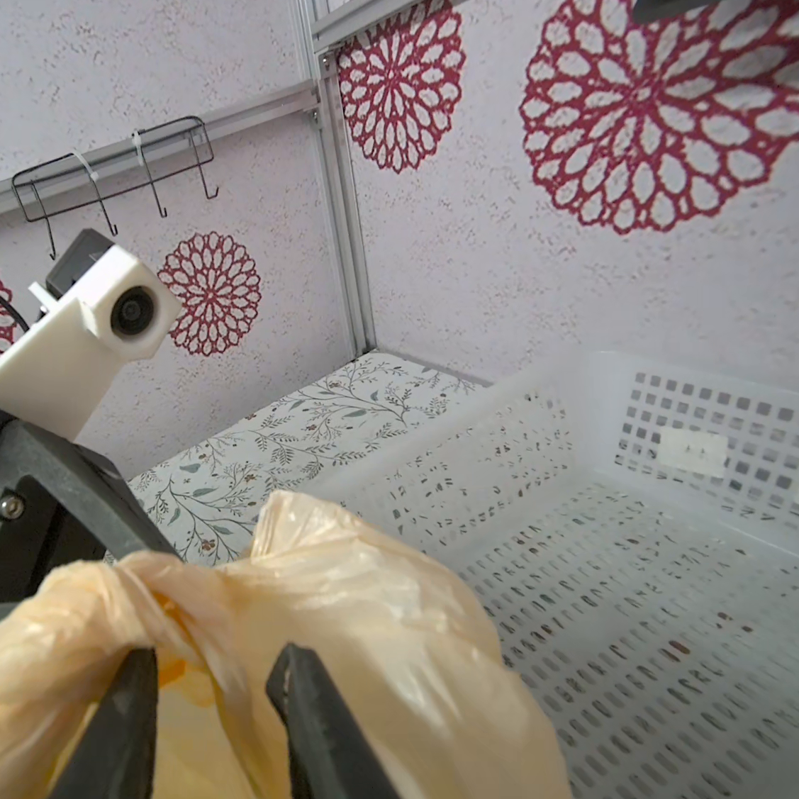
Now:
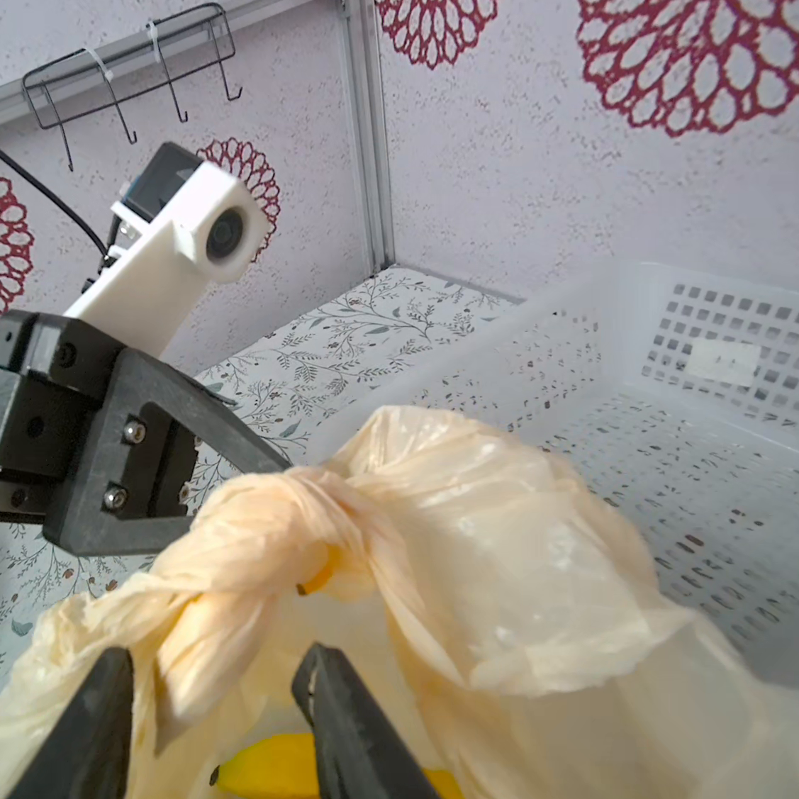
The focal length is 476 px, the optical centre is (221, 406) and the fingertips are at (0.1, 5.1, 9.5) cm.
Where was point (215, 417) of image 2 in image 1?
[90, 492]
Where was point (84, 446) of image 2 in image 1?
out of view
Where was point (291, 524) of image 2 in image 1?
[90, 621]
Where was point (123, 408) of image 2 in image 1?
[0, 482]
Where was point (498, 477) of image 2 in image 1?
[365, 581]
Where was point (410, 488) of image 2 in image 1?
[284, 585]
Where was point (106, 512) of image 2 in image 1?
out of view
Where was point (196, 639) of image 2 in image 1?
out of view
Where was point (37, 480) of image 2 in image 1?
out of view
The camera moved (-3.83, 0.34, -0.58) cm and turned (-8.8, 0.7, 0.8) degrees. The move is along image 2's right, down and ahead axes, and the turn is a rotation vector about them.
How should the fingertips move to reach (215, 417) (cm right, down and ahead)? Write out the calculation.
Same point in image 1: (90, 492)
Lens distortion: small
Corrected for the turn = (90, 492) rotated by (8.8, -0.7, -0.8) degrees = (87, 420)
Parallax in x = 87 - 215 = -128 px
Pixels from centre = 87 - 221 = -134 px
Depth = (focal length * move right - pixels from centre * move ahead) / parallax = (476 * (-3.83) - (-134) * (-0.58)) / (-128) = (-1823.08 - 77.72) / (-128) = -1900.8 / (-128) = 14.8 cm
Right of the camera = (x - centre x) * depth / focal length = (215 - 221) * 14.8 / 476 = -0.2 cm
Down from the camera = (y - centre y) * depth / focal length = (417 - 406) * 14.8 / 476 = 0.3 cm
From the fingertips = (right, down, depth) - fingertips = (-0.2, 0.3, 14.8) - (0.1, 5.1, 9.5) = (-0.3, -4.8, 5.3) cm
If I closed now, would that point be between the fingertips? no
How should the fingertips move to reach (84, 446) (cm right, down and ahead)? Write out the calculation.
Same point in image 1: out of view, so can't triangulate
Depth by eye ≈ 16.0 cm
Right of the camera = (x - centre x) * depth / focal length = (84 - 221) * 16.0 / 476 = -4.6 cm
Down from the camera = (y - centre y) * depth / focal length = (446 - 406) * 16.0 / 476 = 1.3 cm
From the fingertips = (right, down, depth) - fingertips = (-4.6, 1.3, 16.0) - (0.1, 5.1, 9.5) = (-4.7, -3.8, 6.5) cm
If I closed now, would that point be between the fingertips? no
